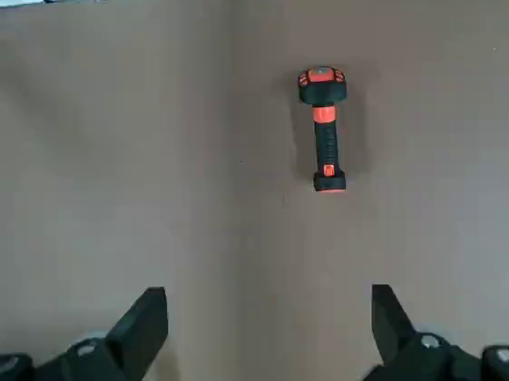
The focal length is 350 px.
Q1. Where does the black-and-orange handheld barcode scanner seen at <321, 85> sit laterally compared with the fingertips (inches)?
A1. right by 2 inches

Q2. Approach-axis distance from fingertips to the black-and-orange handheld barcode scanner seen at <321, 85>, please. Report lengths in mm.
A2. roughly 349 millimeters

